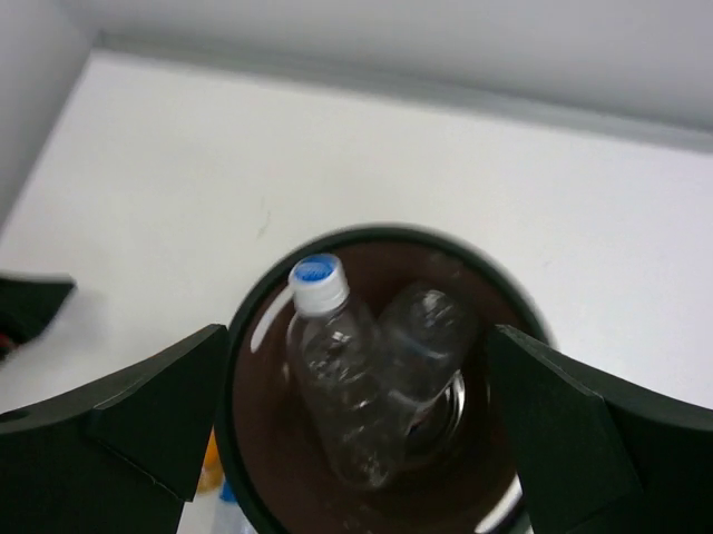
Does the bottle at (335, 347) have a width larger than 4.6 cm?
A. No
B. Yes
B
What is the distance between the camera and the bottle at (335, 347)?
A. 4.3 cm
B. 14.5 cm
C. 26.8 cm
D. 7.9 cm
C
